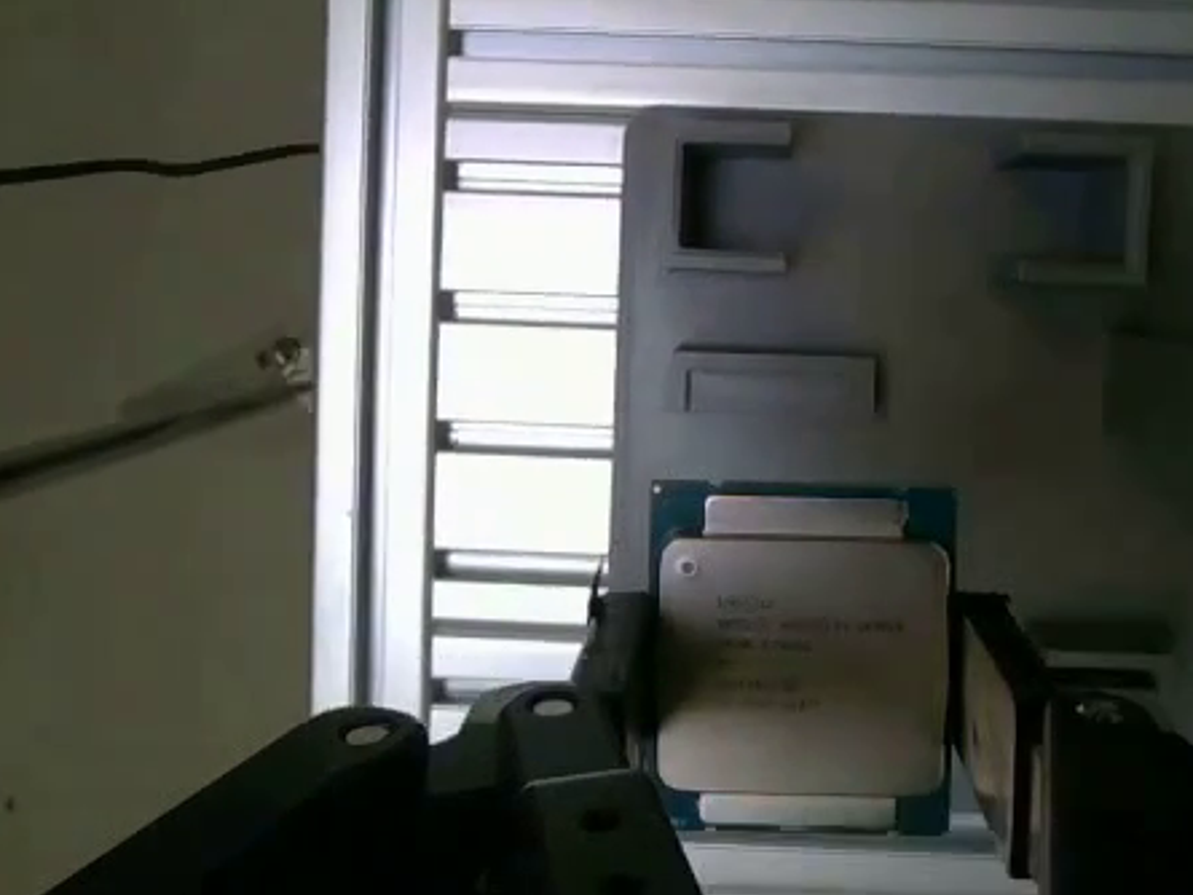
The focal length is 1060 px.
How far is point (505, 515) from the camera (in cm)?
32.5
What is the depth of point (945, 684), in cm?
15.2
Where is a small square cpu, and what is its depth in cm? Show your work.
Location: (802, 596)
Endpoints: (797, 827), (803, 489)
Size in pixels = sqrt((803 - 797)**2 + (827 - 489)**2) = 338 px
Real size ~ 4.9 cm
Depth = focal length * real size / size in pixels = 1060 * 4.9 / 338 = 15.4 cm
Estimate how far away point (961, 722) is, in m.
0.153
